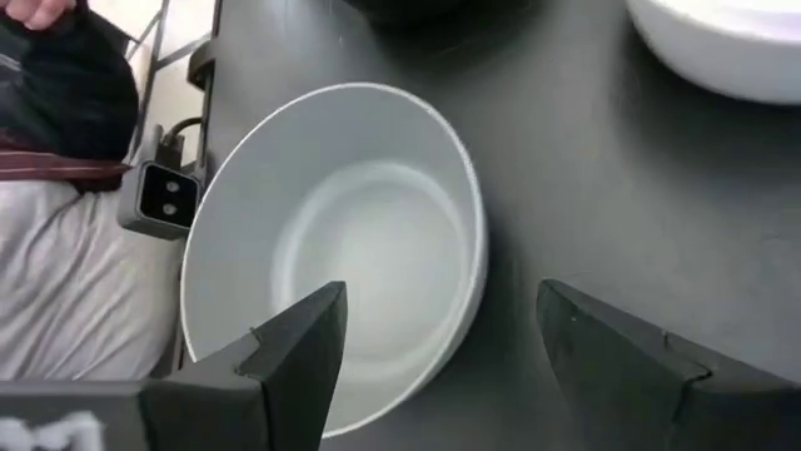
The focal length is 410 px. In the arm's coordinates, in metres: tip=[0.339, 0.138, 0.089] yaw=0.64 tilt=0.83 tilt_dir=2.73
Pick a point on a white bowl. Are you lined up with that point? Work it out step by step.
White bowl: pixel (727, 41)
Going straight down, the gripper lands at: (524, 326)
Offset right in the image ≈ 0.087 m
Offset up in the image ≈ 0.082 m
Image right, in the arm's axes = (cos(yaw), sin(yaw)) = (cos(0.64), sin(0.64)) = (0.802, 0.597)
Image up, in the arm's axes = (-sin(yaw), cos(yaw)) = (-0.597, 0.802)
Move = offset right * image right + offset up * image up = 0.087 * (0.802, 0.597) + 0.082 * (-0.597, 0.802) = (0.021, 0.118) m
Goal = tip + move = (0.339, 0.138) + (0.021, 0.118) = (0.360, 0.256) m
Length of the move = sqrt(0.021^2 + 0.118^2) = 0.120 m
Lined up (within 0.02 m)? 0.120 >= 0.02, so no
